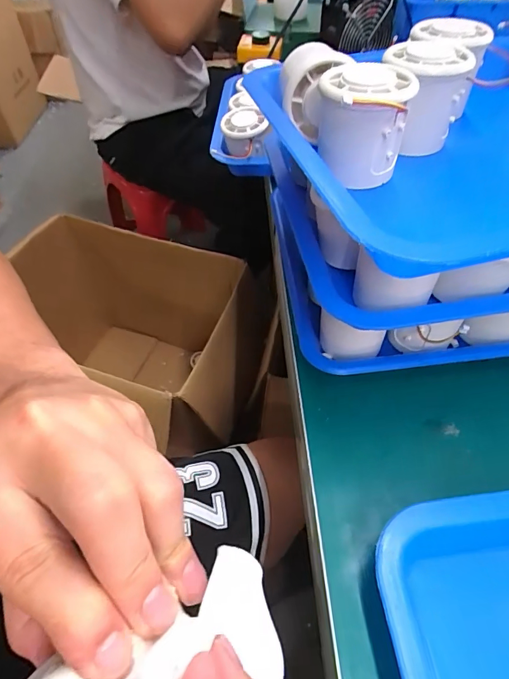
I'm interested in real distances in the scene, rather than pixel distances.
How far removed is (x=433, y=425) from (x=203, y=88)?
0.970 metres

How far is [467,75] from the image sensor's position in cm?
26.2

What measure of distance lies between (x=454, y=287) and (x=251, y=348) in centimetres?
66.1

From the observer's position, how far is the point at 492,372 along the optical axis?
12.71 inches

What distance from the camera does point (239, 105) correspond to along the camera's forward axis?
50.1 centimetres

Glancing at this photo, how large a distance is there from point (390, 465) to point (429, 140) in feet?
0.759

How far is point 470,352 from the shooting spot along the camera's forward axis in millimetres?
307

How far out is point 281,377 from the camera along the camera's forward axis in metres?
0.701

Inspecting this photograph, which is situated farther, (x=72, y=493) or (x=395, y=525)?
(x=395, y=525)

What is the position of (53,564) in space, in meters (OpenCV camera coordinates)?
(-0.061, 0.068, 0.127)

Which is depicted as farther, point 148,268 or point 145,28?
point 148,268

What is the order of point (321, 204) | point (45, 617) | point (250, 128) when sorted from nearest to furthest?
point (45, 617) → point (321, 204) → point (250, 128)

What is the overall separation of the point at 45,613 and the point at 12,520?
0.030 meters

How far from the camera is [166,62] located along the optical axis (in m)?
0.828

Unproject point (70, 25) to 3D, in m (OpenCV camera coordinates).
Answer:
(-0.324, -0.555, 0.725)

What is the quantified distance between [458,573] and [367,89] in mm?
284

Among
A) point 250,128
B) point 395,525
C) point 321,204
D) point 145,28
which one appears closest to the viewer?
point 395,525

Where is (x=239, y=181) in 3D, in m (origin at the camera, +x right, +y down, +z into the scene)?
(-0.031, -0.328, 0.852)

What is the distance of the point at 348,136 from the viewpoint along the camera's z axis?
0.800 feet

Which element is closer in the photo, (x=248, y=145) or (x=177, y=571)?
(x=177, y=571)

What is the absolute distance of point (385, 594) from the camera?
0.214 meters

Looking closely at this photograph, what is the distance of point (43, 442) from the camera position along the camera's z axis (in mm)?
136
